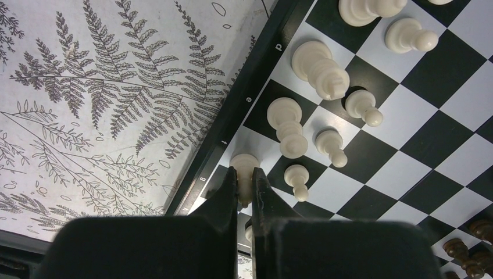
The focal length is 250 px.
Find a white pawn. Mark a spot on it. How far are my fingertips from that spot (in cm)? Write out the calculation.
Where the fingertips would meet: at (247, 173), depth ~ 14.9 cm
White pawn: at (406, 37), depth ~ 11.5 cm
Ahead = object depth - fingertip depth = 11.5 - 14.9 = -3.4 cm
Right of the fingertips ~ 7.4 cm
Down from the fingertips ~ -6.7 cm
Distance = sqrt(ahead**2 + right**2 + down**2) = sqrt((-3.4)**2 + 7.4**2 + (-6.7)**2) = 10.5 cm
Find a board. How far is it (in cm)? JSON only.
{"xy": [413, 179], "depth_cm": 17.0}
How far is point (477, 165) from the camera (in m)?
0.165
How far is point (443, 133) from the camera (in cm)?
15.2
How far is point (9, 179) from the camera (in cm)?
18.6
